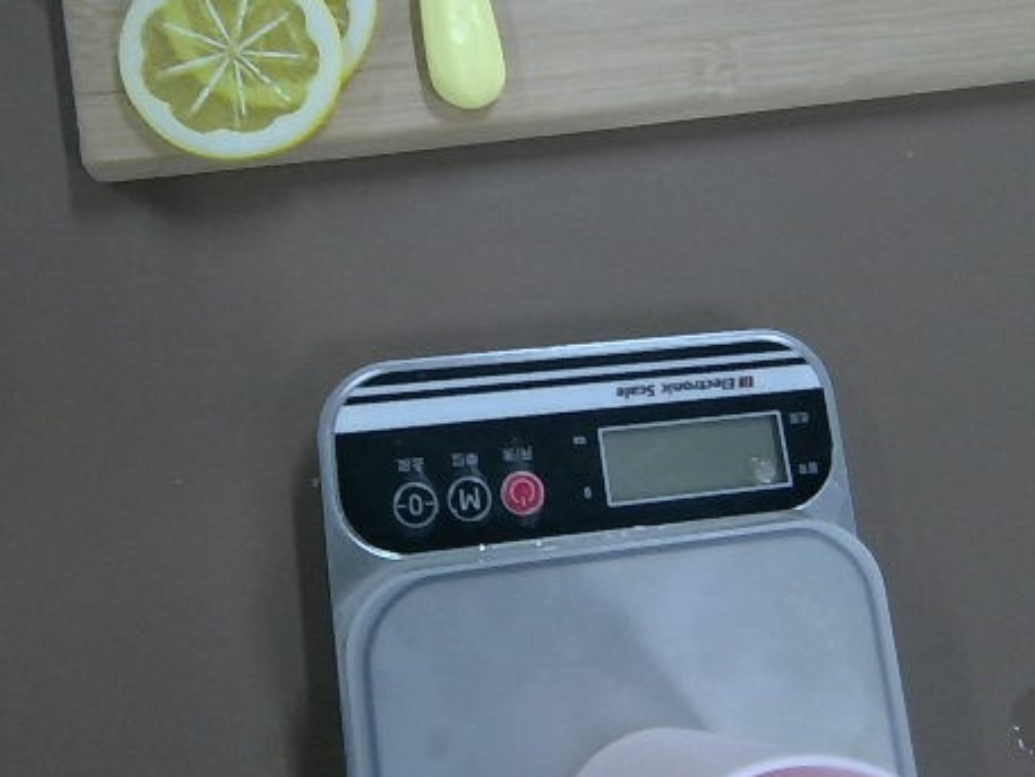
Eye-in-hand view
**need width of the LCD display
Use millimetres.**
22 mm

**How far would I have to move to get from the red button located at [522, 497] to the LCD display located at [691, 460] in a straight line (millimetres)?**
49 mm

**From end to end, how long is the LCD display (millimetres)?**
53 mm

